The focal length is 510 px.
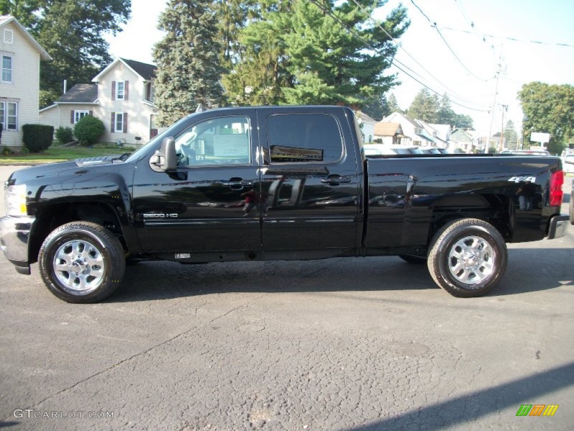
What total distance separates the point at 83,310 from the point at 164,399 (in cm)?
213

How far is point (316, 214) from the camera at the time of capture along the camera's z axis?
5.34m

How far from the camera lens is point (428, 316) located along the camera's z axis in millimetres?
5027

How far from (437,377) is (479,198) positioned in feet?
8.56

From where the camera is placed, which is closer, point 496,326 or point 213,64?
point 496,326

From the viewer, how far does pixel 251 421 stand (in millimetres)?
3150

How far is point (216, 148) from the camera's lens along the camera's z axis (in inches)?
211

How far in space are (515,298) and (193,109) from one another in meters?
32.7

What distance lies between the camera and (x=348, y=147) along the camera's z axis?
539 centimetres

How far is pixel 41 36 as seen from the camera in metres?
60.1

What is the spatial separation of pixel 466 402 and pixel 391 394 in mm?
488

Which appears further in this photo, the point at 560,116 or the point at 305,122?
the point at 560,116

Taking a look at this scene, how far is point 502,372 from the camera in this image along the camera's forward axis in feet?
12.5

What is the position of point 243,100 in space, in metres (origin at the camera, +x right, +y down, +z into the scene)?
(-2.83, -7.51, 33.34)

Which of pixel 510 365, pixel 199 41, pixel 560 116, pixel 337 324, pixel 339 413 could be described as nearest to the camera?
pixel 339 413

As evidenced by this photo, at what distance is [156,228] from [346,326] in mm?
2156

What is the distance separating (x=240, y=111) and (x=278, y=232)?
1.34 metres

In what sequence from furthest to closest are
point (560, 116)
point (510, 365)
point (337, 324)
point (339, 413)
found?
point (560, 116) → point (337, 324) → point (510, 365) → point (339, 413)

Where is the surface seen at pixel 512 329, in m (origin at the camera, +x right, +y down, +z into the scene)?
(2.07, 1.05, 4.69)

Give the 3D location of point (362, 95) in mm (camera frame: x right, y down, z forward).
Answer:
(4743, -7528, 32156)

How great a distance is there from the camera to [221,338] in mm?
4406

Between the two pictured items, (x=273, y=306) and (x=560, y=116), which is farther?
(x=560, y=116)

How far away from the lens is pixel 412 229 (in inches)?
218
